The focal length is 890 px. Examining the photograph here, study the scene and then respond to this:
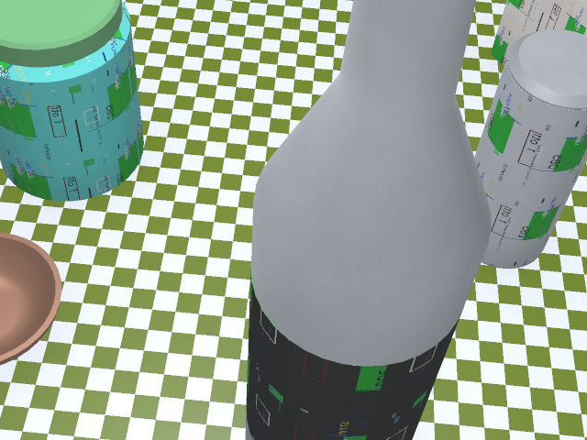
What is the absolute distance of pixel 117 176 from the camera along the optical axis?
1.668 feet

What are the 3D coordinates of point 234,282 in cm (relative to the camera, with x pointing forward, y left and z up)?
(48.5, 3.2, -3.4)

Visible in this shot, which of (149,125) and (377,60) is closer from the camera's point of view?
(377,60)

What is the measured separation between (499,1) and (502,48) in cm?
6.8

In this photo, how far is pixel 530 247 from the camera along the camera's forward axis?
48.3 centimetres

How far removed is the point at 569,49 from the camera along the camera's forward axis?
1.361 ft

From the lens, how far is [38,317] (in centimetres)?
45.7

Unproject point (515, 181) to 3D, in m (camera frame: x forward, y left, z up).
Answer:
(0.442, -0.110, 0.019)

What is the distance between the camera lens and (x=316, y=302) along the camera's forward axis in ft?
0.875

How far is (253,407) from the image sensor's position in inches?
14.34

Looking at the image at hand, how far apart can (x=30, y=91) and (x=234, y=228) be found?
137 mm

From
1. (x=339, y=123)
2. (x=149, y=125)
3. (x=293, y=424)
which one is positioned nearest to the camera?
(x=339, y=123)

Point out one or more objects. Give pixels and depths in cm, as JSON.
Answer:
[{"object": "can", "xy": [541, 137], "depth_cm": 41.4}]

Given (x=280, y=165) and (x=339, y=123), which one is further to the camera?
(x=280, y=165)

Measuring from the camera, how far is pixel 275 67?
0.592m

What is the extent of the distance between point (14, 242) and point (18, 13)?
0.119m

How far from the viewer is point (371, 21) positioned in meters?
0.212

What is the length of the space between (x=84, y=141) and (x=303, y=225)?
0.247 m
